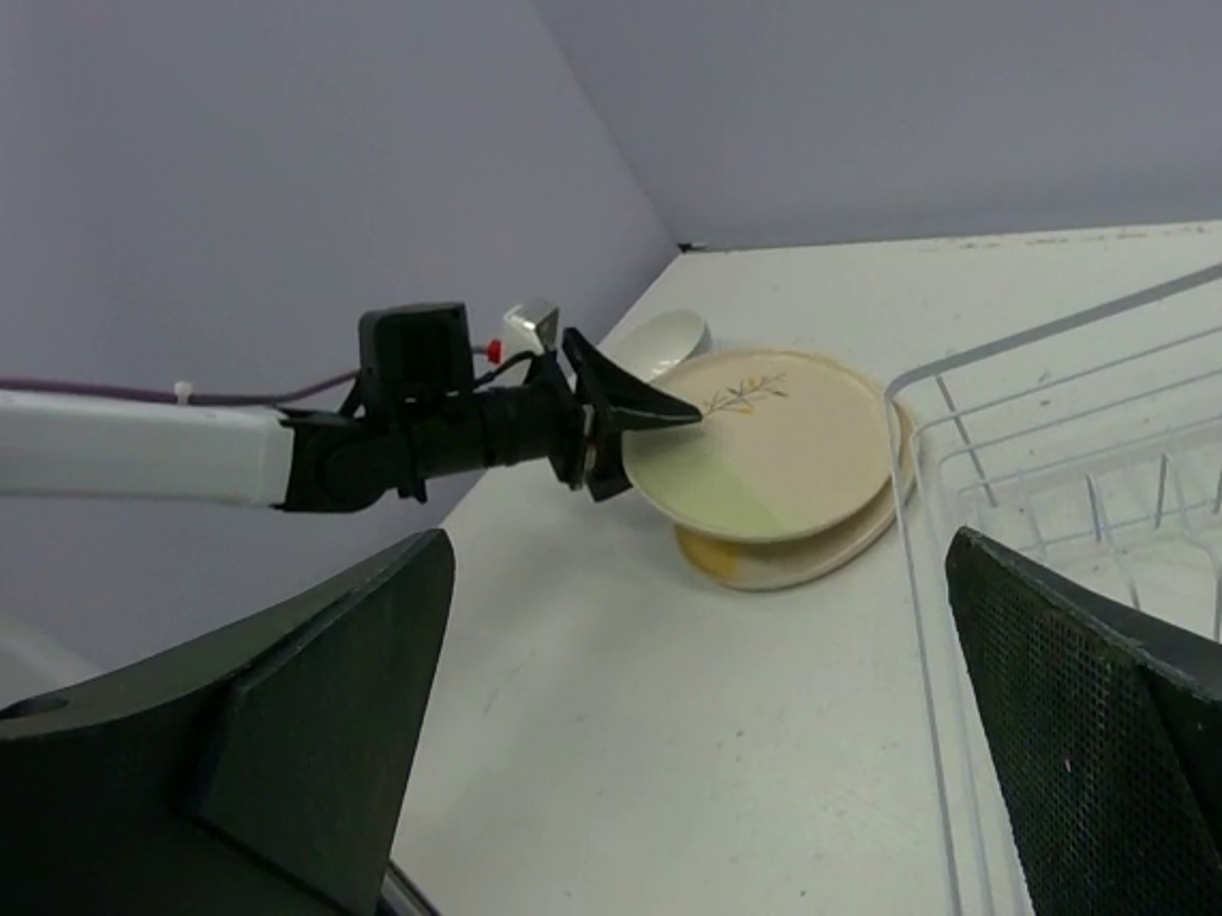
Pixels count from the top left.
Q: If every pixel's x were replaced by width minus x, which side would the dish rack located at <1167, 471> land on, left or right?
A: Left.
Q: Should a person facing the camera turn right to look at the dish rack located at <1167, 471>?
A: No.
